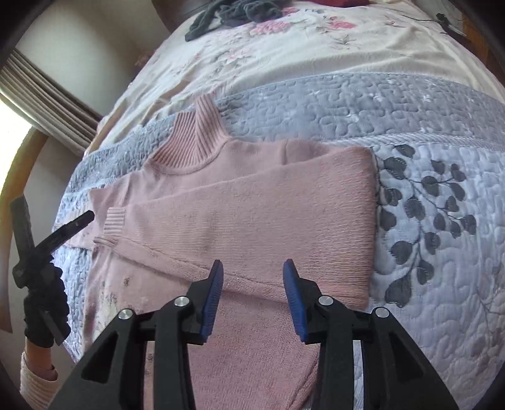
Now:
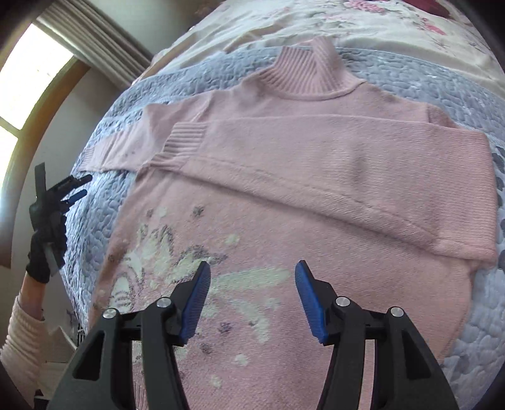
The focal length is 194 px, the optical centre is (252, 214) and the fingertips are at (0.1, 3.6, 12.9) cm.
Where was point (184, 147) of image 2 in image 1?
[115, 230]
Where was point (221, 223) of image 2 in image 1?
[138, 289]
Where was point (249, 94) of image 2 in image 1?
[150, 175]
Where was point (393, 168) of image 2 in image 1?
[237, 231]
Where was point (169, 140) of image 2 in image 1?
[106, 224]
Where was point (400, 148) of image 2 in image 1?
[246, 207]
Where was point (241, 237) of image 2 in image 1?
[148, 298]
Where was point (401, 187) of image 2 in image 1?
[243, 247]
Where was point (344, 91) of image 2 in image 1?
[212, 156]
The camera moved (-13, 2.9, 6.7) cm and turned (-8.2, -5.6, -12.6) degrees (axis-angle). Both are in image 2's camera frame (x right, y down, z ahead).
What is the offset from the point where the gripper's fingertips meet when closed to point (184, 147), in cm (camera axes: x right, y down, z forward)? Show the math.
In image 1: (115, 230)
Lens distortion: too large to triangulate
Depth by eye ~ 26.4 cm
Right of the camera ~ -10.1 cm
Down from the camera ~ -10.0 cm
From the fingertips = (right, down, depth) - fingertips = (-10.1, -10.0, 26.4) - (0.1, 3.6, 12.9) = (-10.2, -13.6, 13.5) cm
Would the fingertips close on that exact spot? no
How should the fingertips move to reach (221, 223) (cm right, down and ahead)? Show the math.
In image 1: (138, 289)
Lens distortion: too large to triangulate
Depth by eye ~ 19.5 cm
Right of the camera = (x - centre x) * depth / focal length = (221 - 252) * 19.5 / 194 = -3.1 cm
Down from the camera = (y - centre y) * depth / focal length = (223 - 214) * 19.5 / 194 = 0.9 cm
From the fingertips = (right, down, depth) - fingertips = (-3.1, 0.9, 19.5) - (0.1, 3.6, 12.9) = (-3.2, -2.7, 6.6) cm
Would the fingertips close on that exact spot? no
